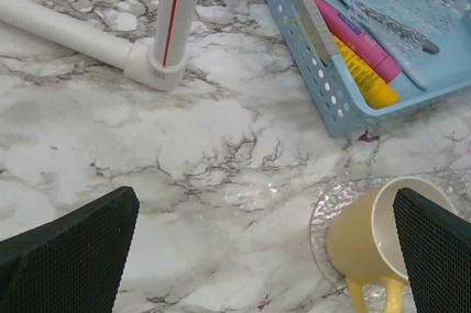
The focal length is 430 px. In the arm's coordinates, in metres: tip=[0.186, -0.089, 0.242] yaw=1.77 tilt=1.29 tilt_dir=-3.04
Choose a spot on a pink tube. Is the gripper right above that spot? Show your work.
Pink tube: pixel (340, 25)
Spot straight below the gripper: (179, 272)
Offset right in the image ≈ 0.142 m
Offset up in the image ≈ 0.260 m
Image right, in the arm's axes = (cos(yaw), sin(yaw)) = (cos(1.77), sin(1.77)) = (-0.198, 0.980)
Image up, in the arm's axes = (-sin(yaw), cos(yaw)) = (-0.980, -0.198)
Move = offset right × image right + offset up × image up = 0.142 × (-0.198, 0.980) + 0.260 × (-0.980, -0.198) = (-0.283, 0.088) m
New position = tip + move = (0.186, -0.089) + (-0.283, 0.088) = (-0.097, -0.001) m
Length of the move = √((-0.283)² + 0.088²) = 0.296 m
Lined up (within 0.02 m)? 0.296 ≥ 0.02, so no
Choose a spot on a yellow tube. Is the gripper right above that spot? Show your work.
Yellow tube: pixel (380, 94)
Spot straight below the gripper: (179, 272)
Offset right in the image ≈ 0.185 m
Offset up in the image ≈ 0.182 m
Image right, in the arm's axes = (cos(yaw), sin(yaw)) = (cos(1.77), sin(1.77)) = (-0.198, 0.980)
Image up, in the arm's axes = (-sin(yaw), cos(yaw)) = (-0.980, -0.198)
Move = offset right × image right + offset up × image up = 0.185 × (-0.198, 0.980) + 0.182 × (-0.980, -0.198) = (-0.215, 0.145) m
New position = tip + move = (0.186, -0.089) + (-0.215, 0.145) = (-0.029, 0.056) m
Length of the move = √((-0.215)² + 0.145²) = 0.259 m
Lined up (within 0.02 m)? 0.259 ≥ 0.02, so no
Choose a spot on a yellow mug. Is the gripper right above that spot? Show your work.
Yellow mug: pixel (364, 253)
Spot straight below the gripper: (179, 272)
Offset right in the image ≈ 0.124 m
Offset up in the image ≈ 0.010 m
Image right, in the arm's axes = (cos(yaw), sin(yaw)) = (cos(1.77), sin(1.77)) = (-0.198, 0.980)
Image up, in the arm's axes = (-sin(yaw), cos(yaw)) = (-0.980, -0.198)
Move = offset right × image right + offset up × image up = 0.124 × (-0.198, 0.980) + 0.010 × (-0.980, -0.198) = (-0.034, 0.120) m
New position = tip + move = (0.186, -0.089) + (-0.034, 0.120) = (0.152, 0.031) m
Length of the move = √((-0.034)² + 0.120²) = 0.125 m
Lined up (within 0.02 m)? 0.125 ≥ 0.02, so no
